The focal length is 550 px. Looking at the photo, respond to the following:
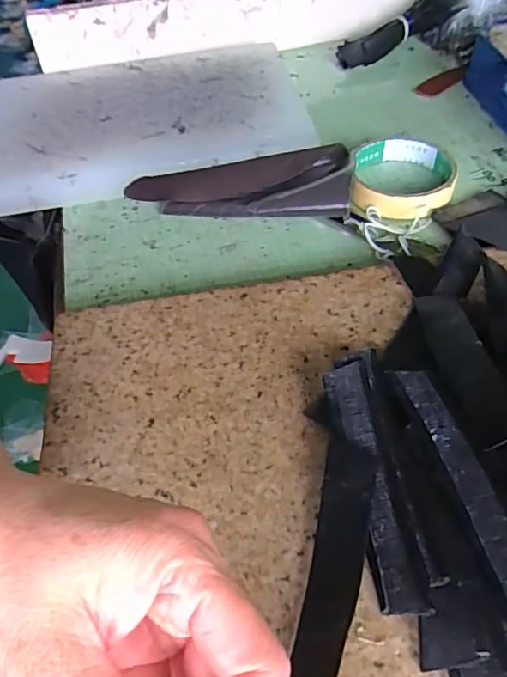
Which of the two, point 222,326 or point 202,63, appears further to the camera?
point 202,63

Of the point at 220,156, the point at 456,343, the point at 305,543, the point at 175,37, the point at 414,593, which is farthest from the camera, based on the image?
the point at 175,37

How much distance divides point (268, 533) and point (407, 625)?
0.07 metres

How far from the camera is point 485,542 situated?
22.7 cm

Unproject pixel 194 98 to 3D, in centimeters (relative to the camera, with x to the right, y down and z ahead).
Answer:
(-5.7, -22.9, 51.6)

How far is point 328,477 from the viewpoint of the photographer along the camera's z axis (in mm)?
258

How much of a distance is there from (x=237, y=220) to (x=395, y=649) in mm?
308

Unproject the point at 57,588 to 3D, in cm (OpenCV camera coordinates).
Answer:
(-5.2, 6.6, 14.4)

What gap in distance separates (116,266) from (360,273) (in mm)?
180

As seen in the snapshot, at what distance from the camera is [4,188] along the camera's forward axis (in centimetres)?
43.3

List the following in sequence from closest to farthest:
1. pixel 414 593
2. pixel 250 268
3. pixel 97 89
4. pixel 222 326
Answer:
pixel 414 593, pixel 222 326, pixel 250 268, pixel 97 89

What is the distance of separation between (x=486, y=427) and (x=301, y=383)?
0.10m

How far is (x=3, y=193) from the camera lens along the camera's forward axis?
435 millimetres

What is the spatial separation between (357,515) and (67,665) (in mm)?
140

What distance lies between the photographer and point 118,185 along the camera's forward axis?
0.45 meters

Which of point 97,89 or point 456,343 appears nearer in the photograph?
point 456,343

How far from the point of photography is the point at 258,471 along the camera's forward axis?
10.71 inches

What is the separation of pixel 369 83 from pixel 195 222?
352 mm

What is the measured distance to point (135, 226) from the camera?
1.431 ft

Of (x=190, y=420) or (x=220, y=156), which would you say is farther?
(x=220, y=156)

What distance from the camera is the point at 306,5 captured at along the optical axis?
0.62 metres

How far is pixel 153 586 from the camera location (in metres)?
0.15

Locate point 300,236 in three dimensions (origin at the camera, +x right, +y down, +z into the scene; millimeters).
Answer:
(36, -78, 420)
